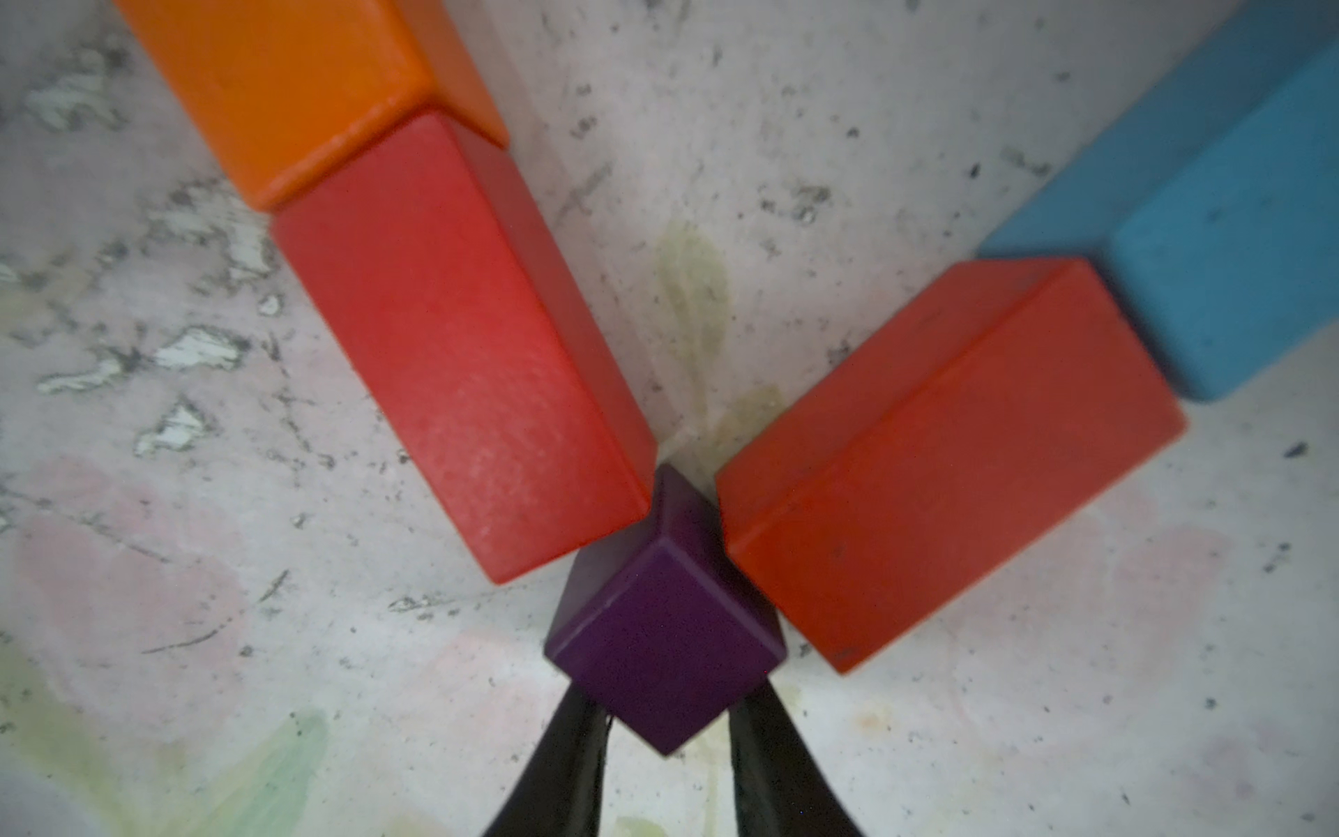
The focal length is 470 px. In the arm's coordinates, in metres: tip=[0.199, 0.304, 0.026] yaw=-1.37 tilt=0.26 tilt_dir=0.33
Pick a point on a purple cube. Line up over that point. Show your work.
Purple cube: pixel (664, 644)
Where the gripper would land: (665, 680)
Offset right in the picture ≈ 0.000 m
Offset up in the picture ≈ 0.020 m
Picture right, in the arm's axes = (cos(yaw), sin(yaw)) = (cos(-1.37), sin(-1.37)) = (0.199, -0.980)
Picture up, in the arm's axes = (-sin(yaw), cos(yaw)) = (0.980, 0.199)
Move = offset right × picture right + offset up × picture up = 0.000 × (0.199, -0.980) + 0.020 × (0.980, 0.199) = (0.020, 0.004) m
Target = tip + move = (0.199, 0.304) + (0.020, 0.004) = (0.219, 0.308) m
Distance to move = √(0.020² + 0.004²) = 0.02040 m
Lined up to begin with (within 0.02 m)? 0.02040 ≥ 0.02, so no
